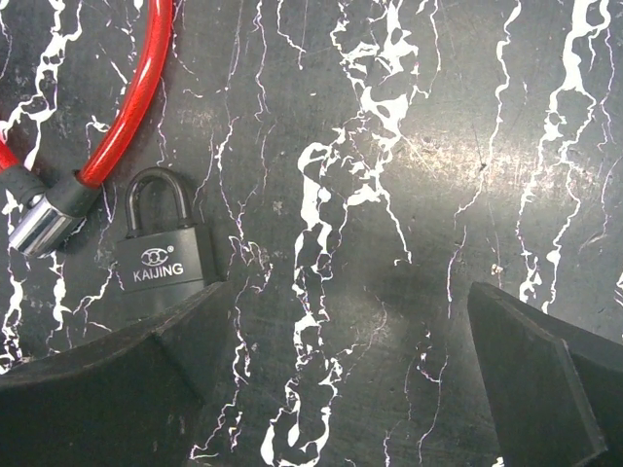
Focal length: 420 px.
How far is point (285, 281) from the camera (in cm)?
25.8
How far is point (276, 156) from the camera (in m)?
0.254
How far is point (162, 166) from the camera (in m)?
0.253
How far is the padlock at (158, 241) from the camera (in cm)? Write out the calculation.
Actual size ≈ 5.4 cm
Edges: (116, 247), (208, 235)
Size in the image = sqrt((208 - 116)^2 + (247 - 235)^2) = 93 px
Distance = focal length * actual size / size in the image = 420 * 5.4 / 93 = 24.4 cm
